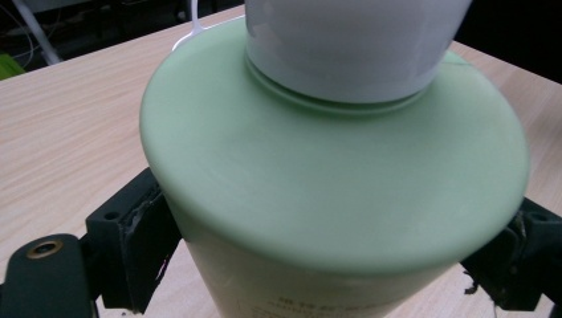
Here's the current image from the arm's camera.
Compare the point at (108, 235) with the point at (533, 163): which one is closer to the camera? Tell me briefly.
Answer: Going with the point at (108, 235).
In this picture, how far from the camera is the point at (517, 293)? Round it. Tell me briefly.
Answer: 7 cm or so.
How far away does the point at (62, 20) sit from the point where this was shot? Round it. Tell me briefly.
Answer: 155 cm, roughly.
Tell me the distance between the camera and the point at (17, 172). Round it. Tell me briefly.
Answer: I'd estimate 26 cm.
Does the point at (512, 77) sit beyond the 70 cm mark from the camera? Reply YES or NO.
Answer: NO
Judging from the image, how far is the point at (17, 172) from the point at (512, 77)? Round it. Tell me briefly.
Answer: It comes to 61 cm.
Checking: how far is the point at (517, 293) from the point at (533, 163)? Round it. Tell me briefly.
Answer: About 32 cm apart.
